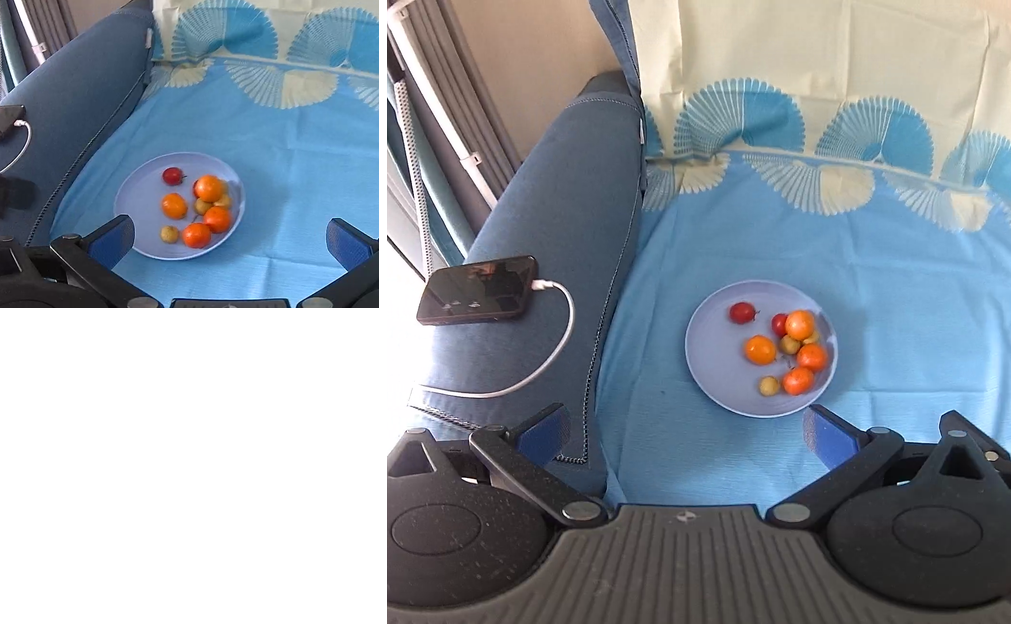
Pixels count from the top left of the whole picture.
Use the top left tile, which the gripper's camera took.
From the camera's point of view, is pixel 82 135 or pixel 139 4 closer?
pixel 82 135

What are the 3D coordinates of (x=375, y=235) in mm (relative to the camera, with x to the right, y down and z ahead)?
(255, 116, 342)

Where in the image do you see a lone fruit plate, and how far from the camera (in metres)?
[139,185], 0.473 metres

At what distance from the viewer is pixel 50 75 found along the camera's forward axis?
50.9 centimetres

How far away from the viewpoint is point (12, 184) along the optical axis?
377 mm

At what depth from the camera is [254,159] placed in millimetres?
489

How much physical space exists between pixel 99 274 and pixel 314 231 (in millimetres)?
368

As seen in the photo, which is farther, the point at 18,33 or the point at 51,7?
the point at 51,7

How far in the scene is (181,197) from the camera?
0.42m

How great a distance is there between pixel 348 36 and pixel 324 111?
203 millimetres

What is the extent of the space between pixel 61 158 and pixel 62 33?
0.73 m

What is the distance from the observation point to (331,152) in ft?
1.52

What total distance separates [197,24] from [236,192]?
419 millimetres

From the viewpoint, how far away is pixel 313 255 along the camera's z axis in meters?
0.35

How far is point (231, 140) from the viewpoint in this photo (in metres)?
0.53

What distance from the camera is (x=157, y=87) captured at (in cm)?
69.2

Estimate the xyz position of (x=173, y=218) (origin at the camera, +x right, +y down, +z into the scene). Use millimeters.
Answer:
(-25, 91, 419)

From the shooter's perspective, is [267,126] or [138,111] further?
[138,111]
